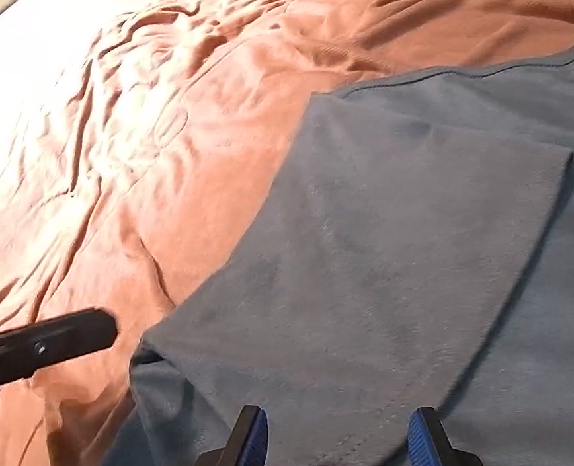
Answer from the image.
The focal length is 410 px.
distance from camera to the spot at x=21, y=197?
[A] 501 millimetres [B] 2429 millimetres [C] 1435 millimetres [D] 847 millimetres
[A]
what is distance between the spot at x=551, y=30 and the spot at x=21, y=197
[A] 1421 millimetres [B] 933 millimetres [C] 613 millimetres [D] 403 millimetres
[C]
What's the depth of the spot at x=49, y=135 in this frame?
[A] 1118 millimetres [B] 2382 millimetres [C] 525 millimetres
[C]
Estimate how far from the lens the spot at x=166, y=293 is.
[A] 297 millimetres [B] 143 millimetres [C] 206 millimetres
[A]
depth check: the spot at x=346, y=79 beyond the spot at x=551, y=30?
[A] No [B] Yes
[B]
